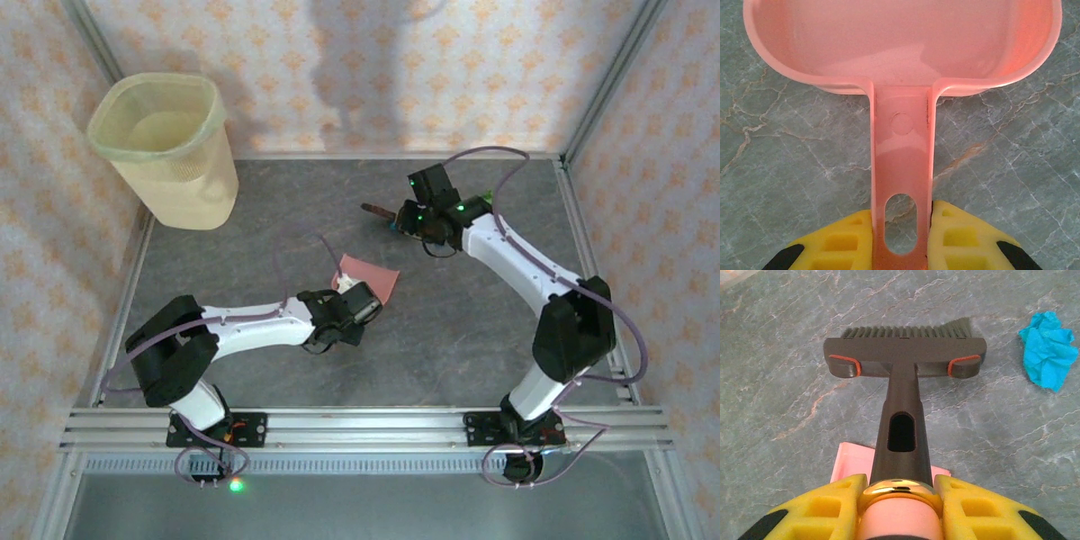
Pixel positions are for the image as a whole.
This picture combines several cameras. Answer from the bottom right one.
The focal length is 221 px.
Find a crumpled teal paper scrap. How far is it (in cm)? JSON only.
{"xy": [1049, 349], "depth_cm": 19.8}
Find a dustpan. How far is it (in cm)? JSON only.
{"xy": [852, 464], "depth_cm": 29.2}
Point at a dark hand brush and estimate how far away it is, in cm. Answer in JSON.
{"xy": [906, 354], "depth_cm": 17.9}
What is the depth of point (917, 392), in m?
0.13
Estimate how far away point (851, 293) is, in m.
0.32
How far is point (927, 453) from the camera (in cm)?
9.4
